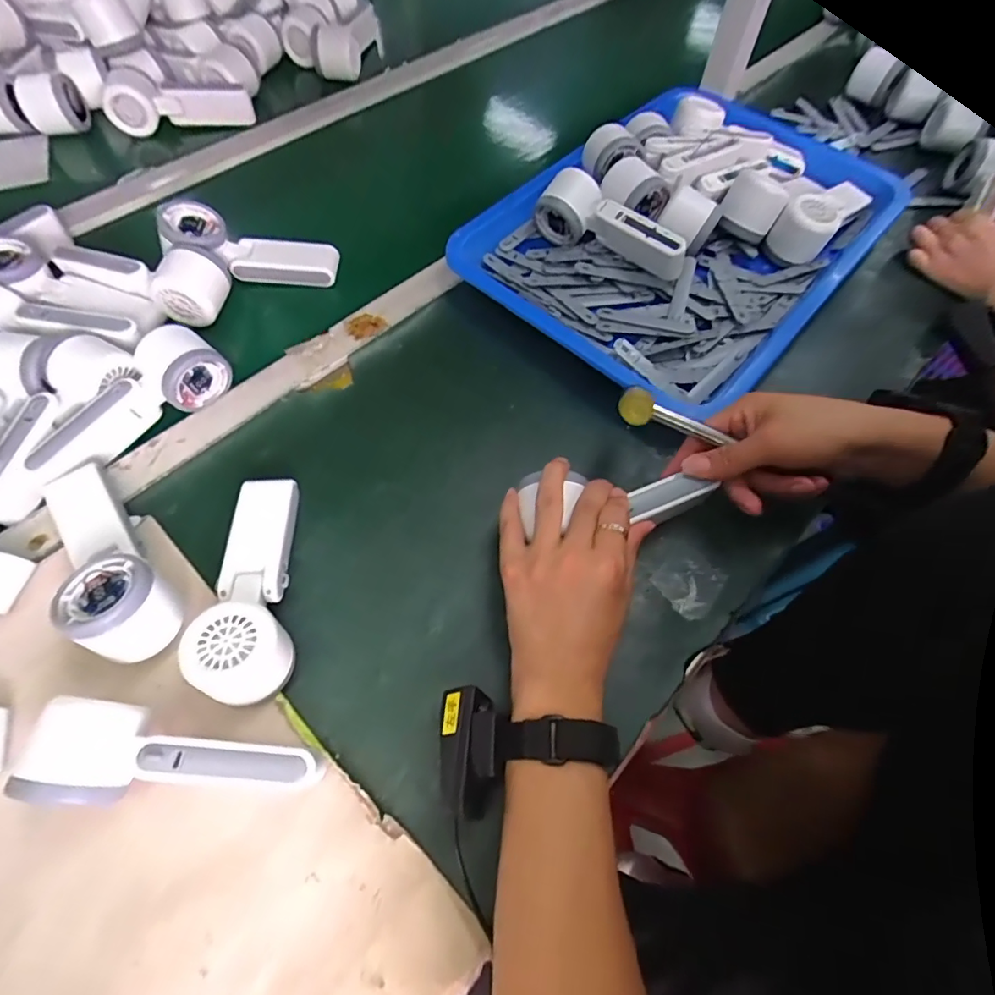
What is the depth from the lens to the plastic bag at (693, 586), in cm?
40.4
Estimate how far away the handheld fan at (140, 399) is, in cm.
43.6
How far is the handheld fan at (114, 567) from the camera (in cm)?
36.5
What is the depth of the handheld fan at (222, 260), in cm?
50.4
